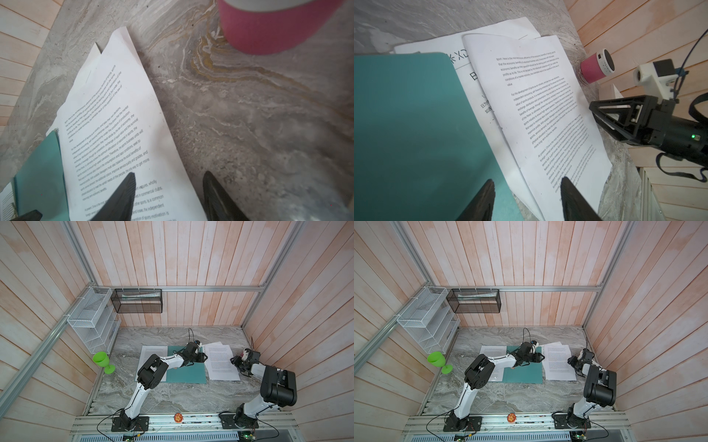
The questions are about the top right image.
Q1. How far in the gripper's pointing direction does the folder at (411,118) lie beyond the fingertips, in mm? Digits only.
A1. 24

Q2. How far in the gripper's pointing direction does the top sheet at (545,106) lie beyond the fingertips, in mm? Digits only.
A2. 121

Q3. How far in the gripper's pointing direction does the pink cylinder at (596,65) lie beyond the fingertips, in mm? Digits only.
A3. 252

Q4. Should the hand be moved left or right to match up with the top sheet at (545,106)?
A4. right

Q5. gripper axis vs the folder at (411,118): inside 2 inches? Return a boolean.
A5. False

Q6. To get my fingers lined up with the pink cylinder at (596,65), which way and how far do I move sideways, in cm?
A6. right 17.0

